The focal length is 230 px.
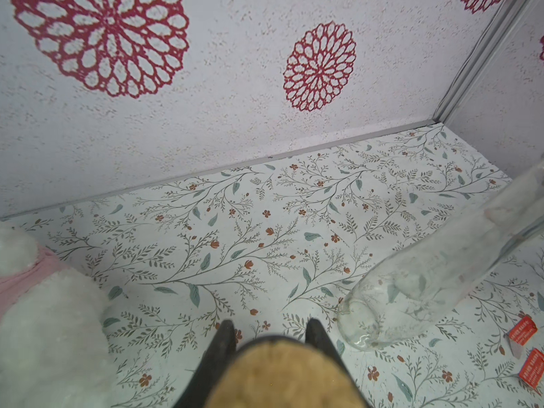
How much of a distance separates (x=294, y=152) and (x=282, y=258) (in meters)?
0.270

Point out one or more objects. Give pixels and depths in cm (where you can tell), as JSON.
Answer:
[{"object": "plush toy", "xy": [34, 318], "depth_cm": 24.8}, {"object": "table", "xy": [246, 229], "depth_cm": 43.7}, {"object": "clear bottle", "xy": [441, 269]}]

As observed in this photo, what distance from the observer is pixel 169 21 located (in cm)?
33.9

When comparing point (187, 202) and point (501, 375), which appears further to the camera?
point (187, 202)

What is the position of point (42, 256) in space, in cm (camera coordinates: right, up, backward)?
(-28.3, -6.1, -28.4)

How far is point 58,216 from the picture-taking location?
1.450ft

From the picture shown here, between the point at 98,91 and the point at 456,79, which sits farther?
the point at 456,79

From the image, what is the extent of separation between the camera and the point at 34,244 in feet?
0.883

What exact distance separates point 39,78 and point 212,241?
1.118ft

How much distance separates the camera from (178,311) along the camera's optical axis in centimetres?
35.2

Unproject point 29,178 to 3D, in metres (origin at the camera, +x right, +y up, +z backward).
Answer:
(-0.450, 0.045, -0.426)

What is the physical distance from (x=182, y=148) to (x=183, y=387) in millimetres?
398

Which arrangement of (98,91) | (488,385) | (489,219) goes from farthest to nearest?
(98,91) → (488,385) → (489,219)

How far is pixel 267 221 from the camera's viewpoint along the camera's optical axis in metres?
0.447

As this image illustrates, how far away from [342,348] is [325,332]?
0.977 feet

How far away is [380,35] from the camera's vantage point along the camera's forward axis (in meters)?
0.473

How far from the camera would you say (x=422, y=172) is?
0.536 metres

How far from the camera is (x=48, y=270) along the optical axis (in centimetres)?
28.1
